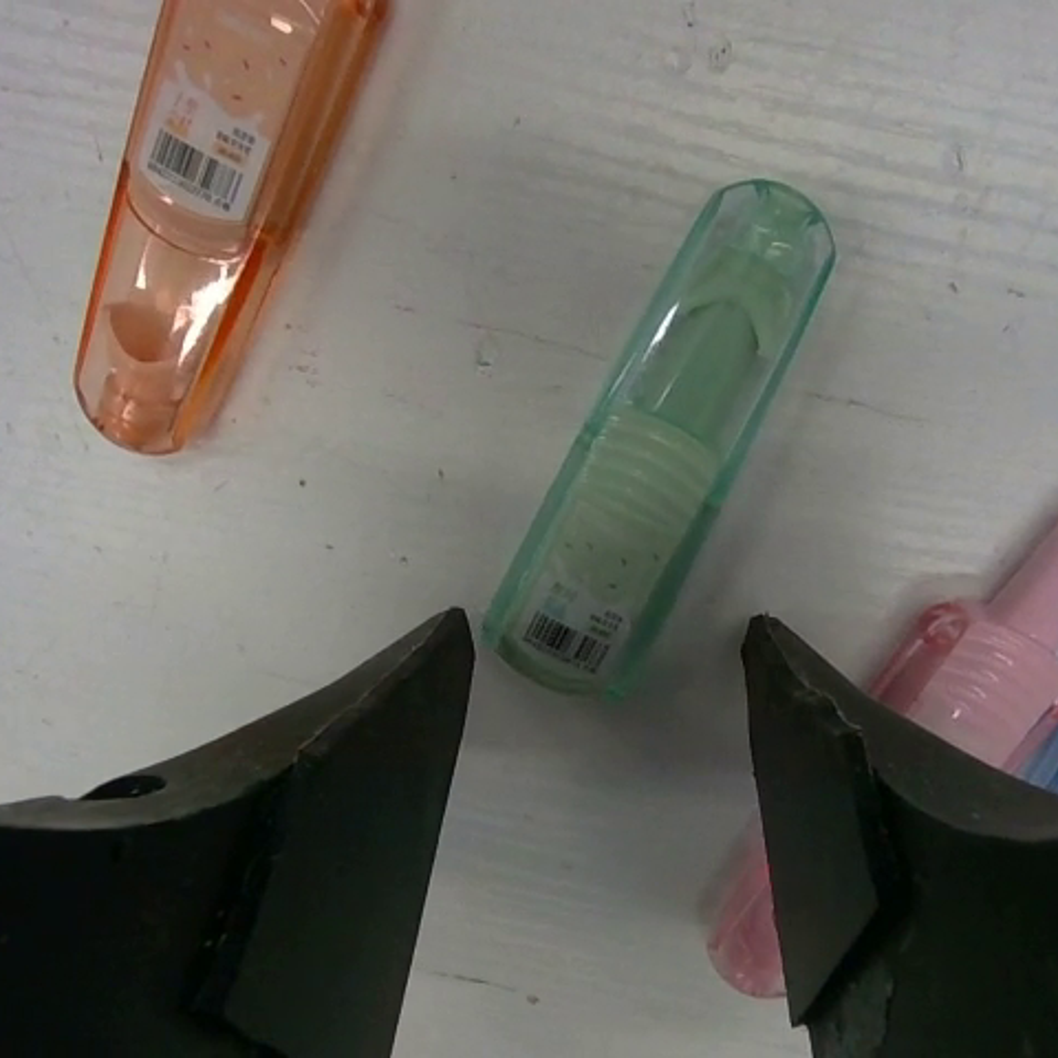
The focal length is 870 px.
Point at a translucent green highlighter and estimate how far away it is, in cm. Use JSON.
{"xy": [660, 441], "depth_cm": 13.8}
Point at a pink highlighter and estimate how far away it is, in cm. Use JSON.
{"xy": [995, 640], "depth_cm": 13.5}
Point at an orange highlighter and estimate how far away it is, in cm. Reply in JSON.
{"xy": [212, 210], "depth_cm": 12.3}
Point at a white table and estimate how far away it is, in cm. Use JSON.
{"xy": [488, 133], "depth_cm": 12.9}
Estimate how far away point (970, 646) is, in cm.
13.6
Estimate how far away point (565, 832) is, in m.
0.17
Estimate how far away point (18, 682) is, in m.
0.17
